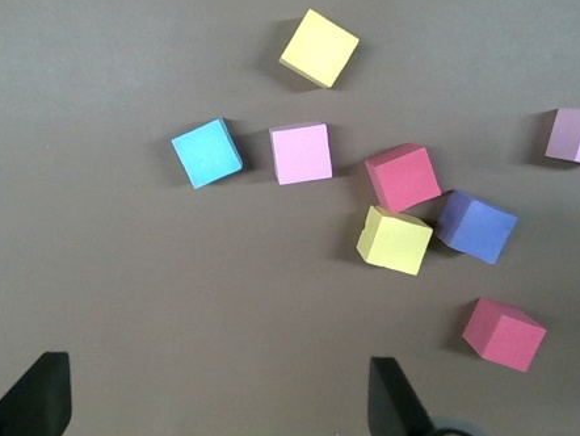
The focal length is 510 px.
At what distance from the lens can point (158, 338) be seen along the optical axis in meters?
0.669

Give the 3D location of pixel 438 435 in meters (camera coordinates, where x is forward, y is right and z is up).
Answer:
(0.114, 0.032, -0.046)

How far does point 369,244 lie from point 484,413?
0.315 m

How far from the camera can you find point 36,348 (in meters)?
0.659

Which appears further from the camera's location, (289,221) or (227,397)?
(227,397)

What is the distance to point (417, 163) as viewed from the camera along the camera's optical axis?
0.583m

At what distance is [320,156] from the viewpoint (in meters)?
0.565

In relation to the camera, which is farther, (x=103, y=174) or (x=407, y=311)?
(x=407, y=311)

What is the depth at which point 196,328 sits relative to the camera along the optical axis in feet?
2.198

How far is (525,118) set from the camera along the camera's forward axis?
64.3 centimetres

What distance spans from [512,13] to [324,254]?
36.8 cm

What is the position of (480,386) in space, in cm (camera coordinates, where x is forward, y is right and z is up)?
(72.0, 25.7, -22.8)

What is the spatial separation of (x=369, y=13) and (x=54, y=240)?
18.87 inches

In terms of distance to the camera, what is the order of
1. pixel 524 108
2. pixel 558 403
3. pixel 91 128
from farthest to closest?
pixel 558 403, pixel 524 108, pixel 91 128

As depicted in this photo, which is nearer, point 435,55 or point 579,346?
point 435,55

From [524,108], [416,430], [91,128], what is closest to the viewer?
[416,430]

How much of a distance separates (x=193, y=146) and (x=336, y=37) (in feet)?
0.641

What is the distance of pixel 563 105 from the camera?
0.643m

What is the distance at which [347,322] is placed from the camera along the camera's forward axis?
0.684 meters

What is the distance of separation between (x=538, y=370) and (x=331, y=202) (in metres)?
0.370

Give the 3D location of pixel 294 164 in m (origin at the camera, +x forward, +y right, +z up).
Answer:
(0.565, 0.004, 0.059)

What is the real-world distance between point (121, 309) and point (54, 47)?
0.337 metres

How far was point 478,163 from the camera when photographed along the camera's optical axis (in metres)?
0.651
